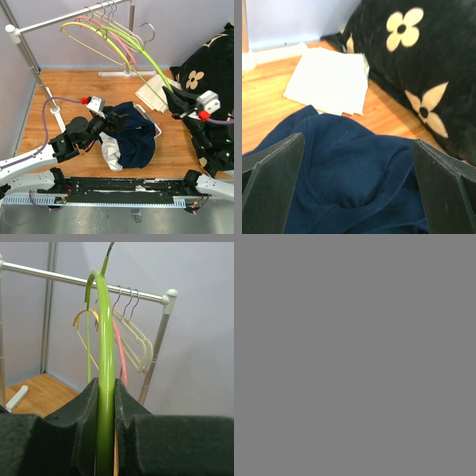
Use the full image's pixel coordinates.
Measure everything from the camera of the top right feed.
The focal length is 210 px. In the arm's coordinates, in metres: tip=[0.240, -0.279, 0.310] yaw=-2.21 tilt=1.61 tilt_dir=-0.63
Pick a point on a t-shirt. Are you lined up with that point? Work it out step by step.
T-shirt: pixel (345, 182)
Spot straight below the gripper: (334, 190)
Error right in the picture ≈ 0.010 m
Error up in the picture ≈ 0.009 m
Picture right, in the arm's axes = (cos(yaw), sin(yaw)) = (cos(-2.21), sin(-2.21)) = (-0.597, -0.803)
Picture up, in the arm's axes = (-sin(yaw), cos(yaw)) = (0.803, -0.597)
Move = error right × picture right + error up × picture up = 0.010 × (-0.597, -0.803) + 0.009 × (0.803, -0.597) = (0.001, -0.013) m
Goal = tip + move = (0.240, -0.279) + (0.001, -0.013) = (0.241, -0.292) m
Distance to move = √(0.001² + (-0.013)²) = 0.013 m
Lined up (within 0.02 m)? 0.013 < 0.02, so yes
